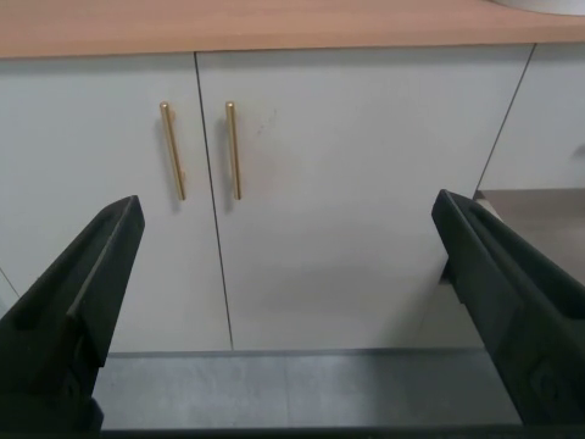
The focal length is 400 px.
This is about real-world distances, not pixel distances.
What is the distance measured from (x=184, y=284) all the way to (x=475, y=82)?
57.7 cm

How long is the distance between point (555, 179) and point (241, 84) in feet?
1.685

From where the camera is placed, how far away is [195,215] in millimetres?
629

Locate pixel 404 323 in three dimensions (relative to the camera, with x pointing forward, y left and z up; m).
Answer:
(0.877, -0.241, -0.228)

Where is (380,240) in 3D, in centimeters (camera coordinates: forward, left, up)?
(70.4, -15.2, -3.7)

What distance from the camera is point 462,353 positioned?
3.460ft

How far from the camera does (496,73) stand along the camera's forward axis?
52.0 centimetres

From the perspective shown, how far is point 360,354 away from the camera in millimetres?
1041

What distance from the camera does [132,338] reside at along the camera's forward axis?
2.758ft

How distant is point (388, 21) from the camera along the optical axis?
0.513 meters

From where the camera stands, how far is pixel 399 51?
0.485 meters

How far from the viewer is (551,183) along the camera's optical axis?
655 mm

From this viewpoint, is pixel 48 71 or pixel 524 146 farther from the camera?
pixel 524 146

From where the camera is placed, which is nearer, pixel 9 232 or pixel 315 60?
pixel 315 60

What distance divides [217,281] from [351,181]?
0.318 meters

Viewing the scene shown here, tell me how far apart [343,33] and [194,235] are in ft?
1.264

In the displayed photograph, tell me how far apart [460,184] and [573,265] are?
0.336m

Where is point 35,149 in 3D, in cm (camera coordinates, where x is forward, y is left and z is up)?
(52.3, 36.1, 9.9)

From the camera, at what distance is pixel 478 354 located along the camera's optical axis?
3.447ft

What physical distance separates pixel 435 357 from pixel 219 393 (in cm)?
55.7
